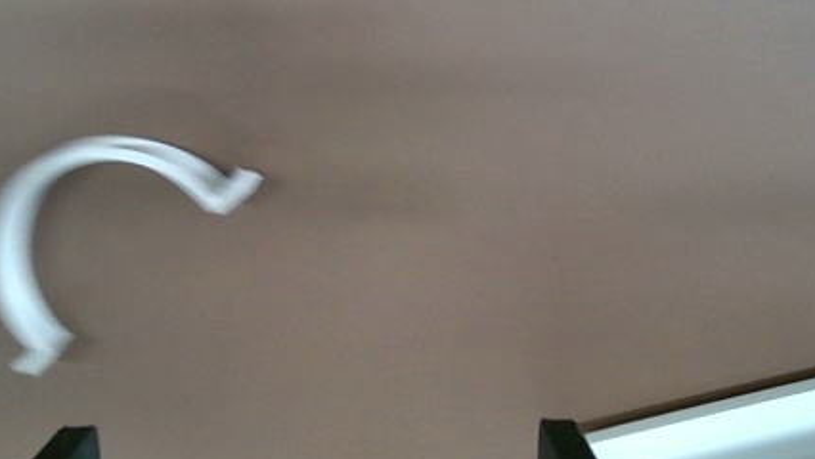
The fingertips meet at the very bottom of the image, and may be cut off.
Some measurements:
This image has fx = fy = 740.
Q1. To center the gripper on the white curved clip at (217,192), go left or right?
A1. Left.

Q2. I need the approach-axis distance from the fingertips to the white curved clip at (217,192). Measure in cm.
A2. Roughly 28.8 centimeters.

